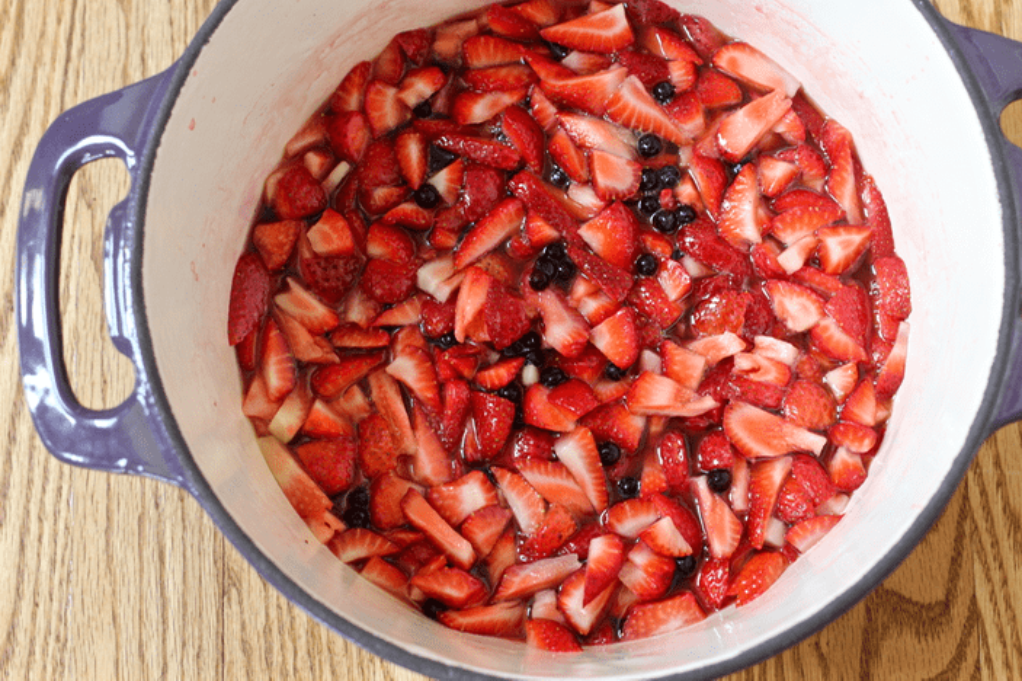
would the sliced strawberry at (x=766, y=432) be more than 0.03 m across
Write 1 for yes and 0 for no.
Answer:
0
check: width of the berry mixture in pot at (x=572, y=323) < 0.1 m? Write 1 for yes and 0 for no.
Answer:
0
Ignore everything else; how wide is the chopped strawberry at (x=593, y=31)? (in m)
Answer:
around 0.012 m
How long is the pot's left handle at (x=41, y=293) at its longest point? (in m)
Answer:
around 0.097 m
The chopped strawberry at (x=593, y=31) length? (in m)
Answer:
around 0.030 m
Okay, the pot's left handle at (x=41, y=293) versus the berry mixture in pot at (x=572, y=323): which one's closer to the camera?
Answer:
the pot's left handle
